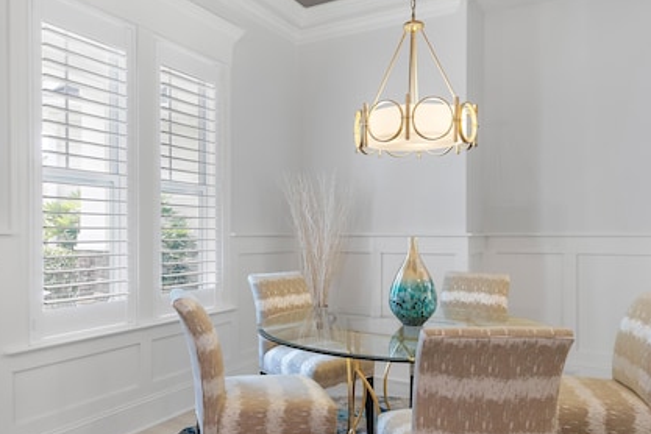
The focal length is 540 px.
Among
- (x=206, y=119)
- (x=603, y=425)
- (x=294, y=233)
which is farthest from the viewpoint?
(x=294, y=233)

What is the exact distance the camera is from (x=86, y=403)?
9.31 ft

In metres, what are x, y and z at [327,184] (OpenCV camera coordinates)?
(0.01, -0.26, 4.60)

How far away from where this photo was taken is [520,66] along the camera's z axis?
445cm

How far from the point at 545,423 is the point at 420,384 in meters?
0.38

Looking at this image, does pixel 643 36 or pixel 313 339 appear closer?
pixel 313 339

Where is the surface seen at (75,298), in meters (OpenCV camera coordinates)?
(-1.35, 0.44, 2.83)

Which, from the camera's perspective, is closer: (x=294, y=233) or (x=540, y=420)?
(x=540, y=420)

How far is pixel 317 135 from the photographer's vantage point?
4.73 metres

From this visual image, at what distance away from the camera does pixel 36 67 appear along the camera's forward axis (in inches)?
104

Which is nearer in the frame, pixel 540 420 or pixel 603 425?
pixel 540 420

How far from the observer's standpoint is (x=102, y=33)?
3.00m

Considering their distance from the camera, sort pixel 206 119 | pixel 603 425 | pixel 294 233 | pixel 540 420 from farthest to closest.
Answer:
pixel 294 233, pixel 206 119, pixel 603 425, pixel 540 420

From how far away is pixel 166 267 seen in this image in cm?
344

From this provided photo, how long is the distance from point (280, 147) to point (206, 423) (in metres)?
2.89

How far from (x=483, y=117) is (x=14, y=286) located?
11.8 ft

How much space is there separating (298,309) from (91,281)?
118 cm

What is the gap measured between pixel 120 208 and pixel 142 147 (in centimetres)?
40

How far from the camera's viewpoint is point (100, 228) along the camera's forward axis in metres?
2.94

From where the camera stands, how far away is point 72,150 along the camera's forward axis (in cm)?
283

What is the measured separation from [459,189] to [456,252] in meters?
0.47

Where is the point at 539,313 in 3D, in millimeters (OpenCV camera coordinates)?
(1681, 764, 4290)

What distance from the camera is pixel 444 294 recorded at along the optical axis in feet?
10.8
